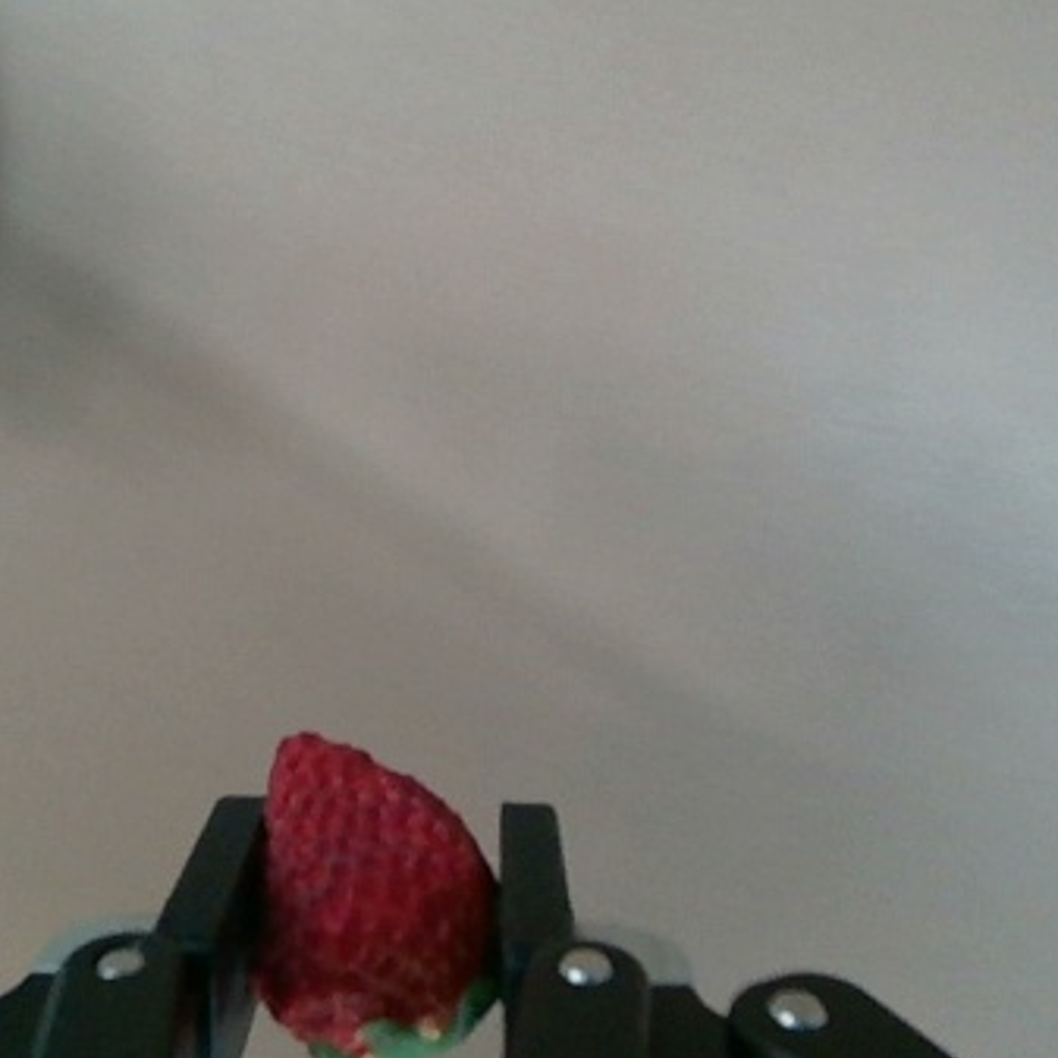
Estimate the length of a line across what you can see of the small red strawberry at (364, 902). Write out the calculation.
True size ≈ 2.6 cm
Edges: (265, 902), (494, 902)
Size in pixels = 494 − 265 = 229 px
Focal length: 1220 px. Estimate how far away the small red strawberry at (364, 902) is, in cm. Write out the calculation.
Depth = focal length × true size / size in pixels = 1220 × 2.6 / 229 = 13.9 cm
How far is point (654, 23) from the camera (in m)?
0.25
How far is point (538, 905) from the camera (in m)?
0.13
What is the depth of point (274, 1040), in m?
0.32
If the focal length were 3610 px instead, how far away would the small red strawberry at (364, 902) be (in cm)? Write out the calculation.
Depth = focal length × true size / size in pixels = 3610 × 2.6 / 229 = 41.0 cm
